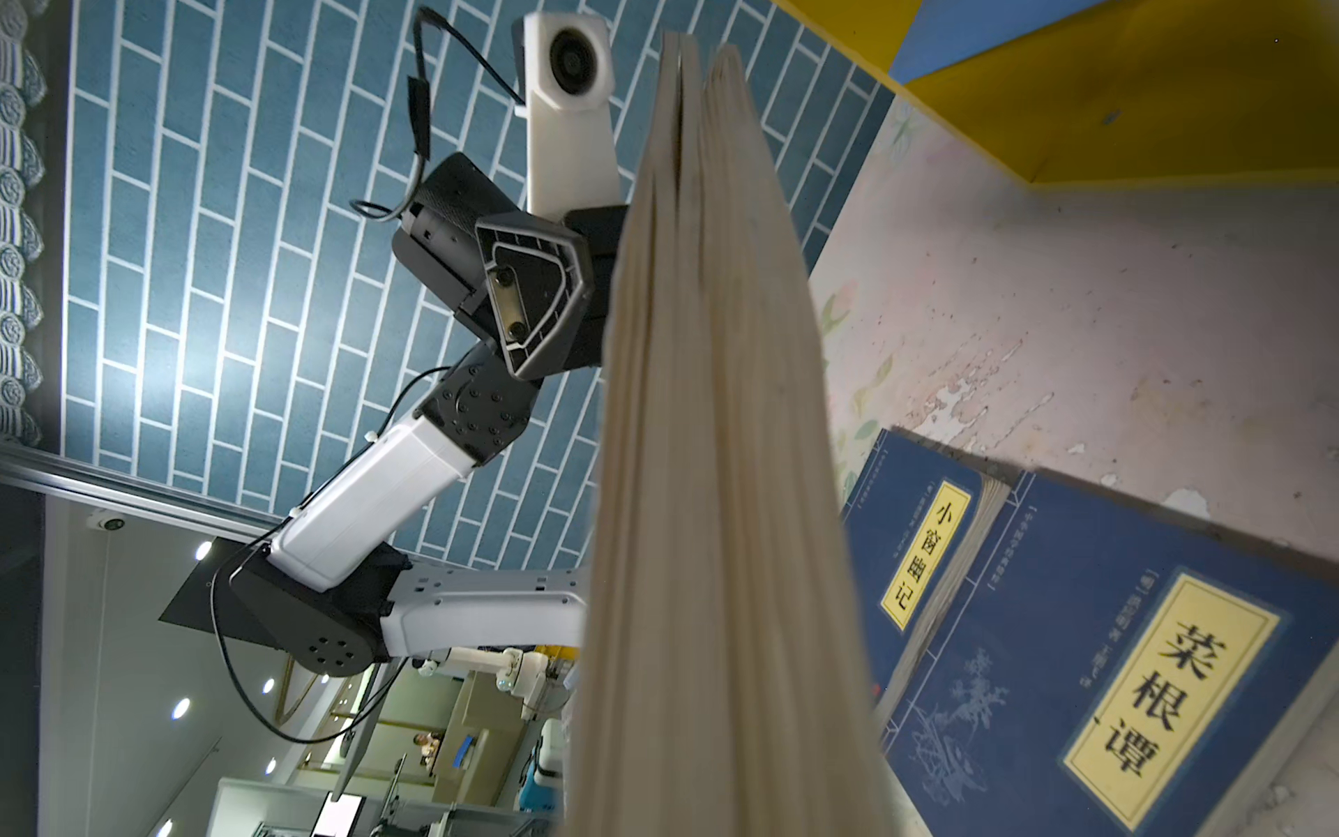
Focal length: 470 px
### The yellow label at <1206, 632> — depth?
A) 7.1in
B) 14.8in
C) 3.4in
A)

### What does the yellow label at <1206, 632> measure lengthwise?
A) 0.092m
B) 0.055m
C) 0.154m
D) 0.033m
A)

